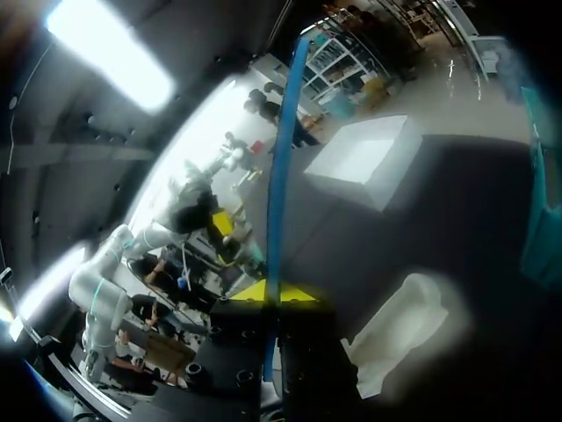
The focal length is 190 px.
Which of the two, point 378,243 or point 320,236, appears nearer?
point 378,243

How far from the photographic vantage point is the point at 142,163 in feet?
11.66

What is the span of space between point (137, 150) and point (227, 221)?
4.03 m

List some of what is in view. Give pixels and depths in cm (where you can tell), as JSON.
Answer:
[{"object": "insole", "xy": [280, 175]}, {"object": "shoe", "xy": [399, 330], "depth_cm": 16.9}]

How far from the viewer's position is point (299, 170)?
44.11 inches

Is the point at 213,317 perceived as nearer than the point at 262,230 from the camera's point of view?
Yes

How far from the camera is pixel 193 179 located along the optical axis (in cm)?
42.6

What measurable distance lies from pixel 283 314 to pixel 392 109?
3.11m

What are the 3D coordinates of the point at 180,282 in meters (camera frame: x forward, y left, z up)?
(1.825, 1.086, -0.795)

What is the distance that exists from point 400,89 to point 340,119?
1574mm

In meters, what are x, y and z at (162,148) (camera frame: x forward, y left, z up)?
(3.673, 2.695, 1.561)

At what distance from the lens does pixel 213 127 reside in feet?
12.94

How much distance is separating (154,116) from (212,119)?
1.46 meters

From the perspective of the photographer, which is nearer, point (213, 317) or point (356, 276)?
point (213, 317)

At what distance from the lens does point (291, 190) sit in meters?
1.01

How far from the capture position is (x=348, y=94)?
9.968 ft

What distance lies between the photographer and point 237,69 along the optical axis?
373.0 centimetres

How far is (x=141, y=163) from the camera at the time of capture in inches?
139.08
